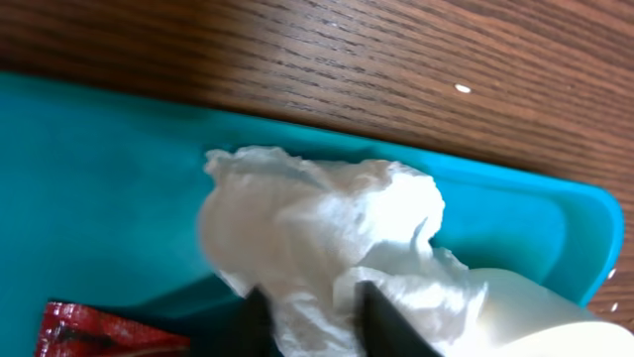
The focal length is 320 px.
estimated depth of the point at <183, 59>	3.9 in
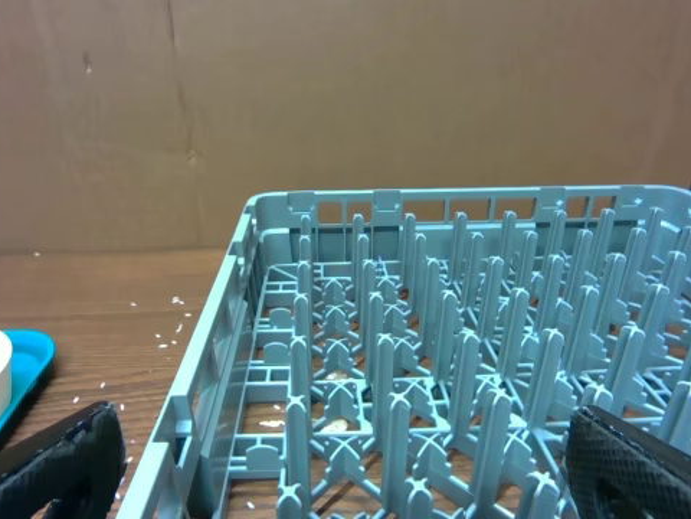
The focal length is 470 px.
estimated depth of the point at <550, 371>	11.7 in
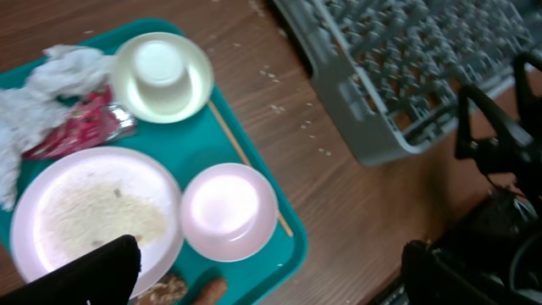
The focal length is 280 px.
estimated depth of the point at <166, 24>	15.1 in
